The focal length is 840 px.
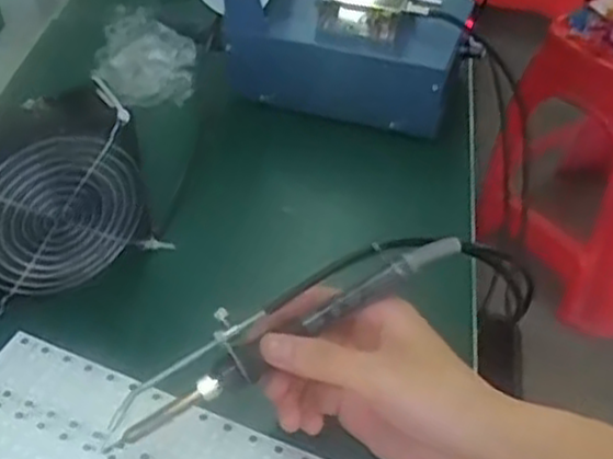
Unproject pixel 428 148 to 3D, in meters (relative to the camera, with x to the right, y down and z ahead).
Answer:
(0.094, -0.063, 0.665)

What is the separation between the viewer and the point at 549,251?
4.636 ft

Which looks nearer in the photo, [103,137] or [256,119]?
[103,137]

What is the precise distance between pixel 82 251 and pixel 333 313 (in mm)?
185

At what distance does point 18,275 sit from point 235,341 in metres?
0.17

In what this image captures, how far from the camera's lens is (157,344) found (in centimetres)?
56.9

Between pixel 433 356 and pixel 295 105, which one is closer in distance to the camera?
pixel 433 356

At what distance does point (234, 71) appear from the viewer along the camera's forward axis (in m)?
0.68

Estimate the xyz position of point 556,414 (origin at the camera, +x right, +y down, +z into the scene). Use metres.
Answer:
(0.124, 0.092, 0.425)

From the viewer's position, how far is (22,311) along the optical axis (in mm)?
526

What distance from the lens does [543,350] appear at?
4.535 feet

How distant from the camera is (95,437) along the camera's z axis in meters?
0.46

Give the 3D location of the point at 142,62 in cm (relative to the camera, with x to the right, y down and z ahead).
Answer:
(-13.6, -13.8, 69.7)

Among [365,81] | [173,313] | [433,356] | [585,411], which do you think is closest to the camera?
[433,356]

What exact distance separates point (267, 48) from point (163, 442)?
0.33 metres

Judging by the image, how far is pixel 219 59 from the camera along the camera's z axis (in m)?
0.68

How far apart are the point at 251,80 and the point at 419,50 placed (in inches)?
5.32

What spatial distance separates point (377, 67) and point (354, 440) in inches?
11.84

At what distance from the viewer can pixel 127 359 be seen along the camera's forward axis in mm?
557

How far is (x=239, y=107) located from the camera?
2.278ft

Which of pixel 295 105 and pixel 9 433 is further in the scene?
pixel 295 105

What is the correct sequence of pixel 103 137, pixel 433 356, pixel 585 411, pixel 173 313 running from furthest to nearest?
pixel 585 411
pixel 173 313
pixel 103 137
pixel 433 356

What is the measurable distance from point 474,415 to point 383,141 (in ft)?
1.00
